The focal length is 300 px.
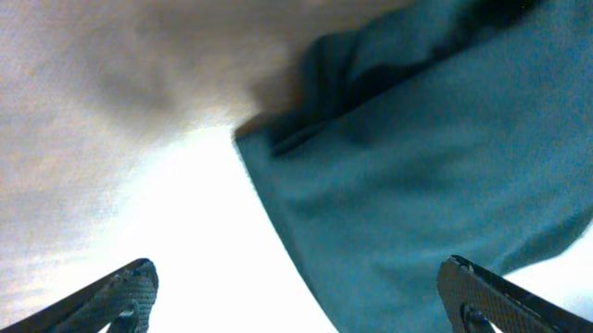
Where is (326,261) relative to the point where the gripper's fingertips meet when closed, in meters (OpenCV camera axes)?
(0.016, 0.019, 0.071)

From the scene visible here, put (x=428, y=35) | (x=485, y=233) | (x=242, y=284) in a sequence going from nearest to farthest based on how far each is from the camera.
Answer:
(x=428, y=35) < (x=485, y=233) < (x=242, y=284)

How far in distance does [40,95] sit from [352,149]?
0.154m

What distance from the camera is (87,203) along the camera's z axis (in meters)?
0.161

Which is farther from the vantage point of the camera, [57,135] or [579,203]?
[579,203]

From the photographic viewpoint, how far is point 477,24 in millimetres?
151

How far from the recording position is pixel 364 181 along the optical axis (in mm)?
149

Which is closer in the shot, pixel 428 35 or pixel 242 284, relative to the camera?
pixel 428 35

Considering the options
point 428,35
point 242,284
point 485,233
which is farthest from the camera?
point 242,284

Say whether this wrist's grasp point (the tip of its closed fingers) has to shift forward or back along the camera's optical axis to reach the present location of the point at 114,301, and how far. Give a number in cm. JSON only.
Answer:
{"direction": "back", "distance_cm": 2.2}

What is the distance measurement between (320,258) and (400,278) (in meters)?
0.048

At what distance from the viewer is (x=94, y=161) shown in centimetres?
15.7

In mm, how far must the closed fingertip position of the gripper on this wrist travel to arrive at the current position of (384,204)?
73

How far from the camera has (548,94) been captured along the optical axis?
0.141m

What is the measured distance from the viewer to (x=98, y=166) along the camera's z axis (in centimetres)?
15.8

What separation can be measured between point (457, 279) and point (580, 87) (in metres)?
0.128

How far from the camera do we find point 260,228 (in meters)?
0.188

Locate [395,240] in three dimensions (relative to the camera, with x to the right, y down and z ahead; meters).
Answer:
(0.051, 0.039, 0.158)

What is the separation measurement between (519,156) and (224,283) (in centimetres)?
18.0

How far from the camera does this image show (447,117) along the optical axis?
0.139 metres

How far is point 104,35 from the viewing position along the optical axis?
0.145 meters

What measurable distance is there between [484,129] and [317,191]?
8.4 centimetres

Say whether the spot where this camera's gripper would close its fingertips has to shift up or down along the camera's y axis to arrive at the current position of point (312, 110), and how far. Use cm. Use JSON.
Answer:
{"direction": "up", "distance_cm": 6.3}

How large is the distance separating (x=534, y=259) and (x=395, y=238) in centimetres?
11.2

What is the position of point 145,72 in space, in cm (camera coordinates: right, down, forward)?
(-7.9, -4.8, 15.3)

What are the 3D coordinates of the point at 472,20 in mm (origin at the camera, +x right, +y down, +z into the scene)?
(88, -74, 151)
